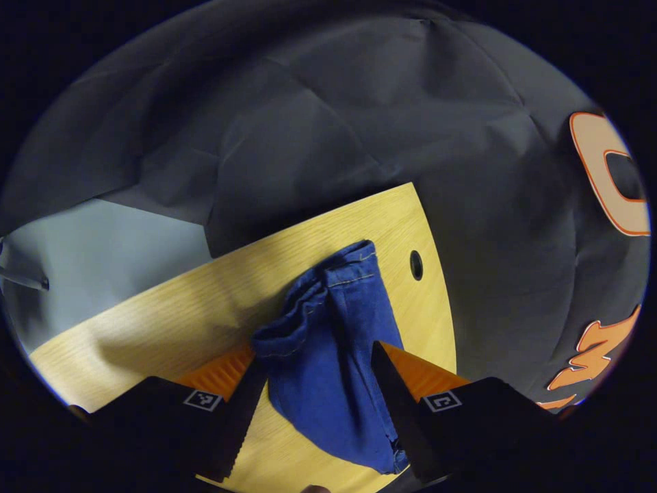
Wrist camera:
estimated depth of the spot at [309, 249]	19 centimetres
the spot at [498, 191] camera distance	32 centimetres
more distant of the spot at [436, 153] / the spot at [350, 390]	The spot at [436, 153]
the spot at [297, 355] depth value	14 centimetres
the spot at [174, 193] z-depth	59 centimetres
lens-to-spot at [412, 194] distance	42 centimetres
